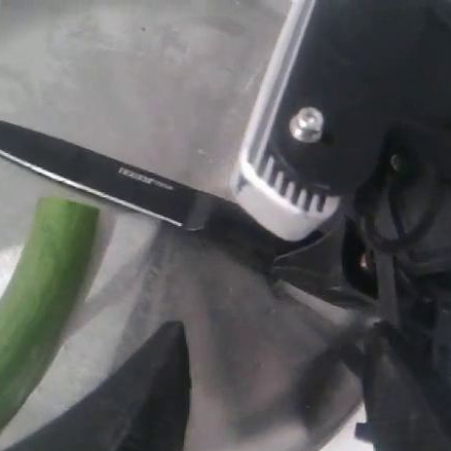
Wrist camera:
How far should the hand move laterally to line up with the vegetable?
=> 9.7 cm left.
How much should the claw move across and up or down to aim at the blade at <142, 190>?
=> Just 6.1 cm left and 0.5 cm up.
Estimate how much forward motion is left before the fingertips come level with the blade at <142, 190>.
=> About 12.2 cm, forward only.
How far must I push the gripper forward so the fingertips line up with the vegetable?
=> Approx. 6.0 cm.
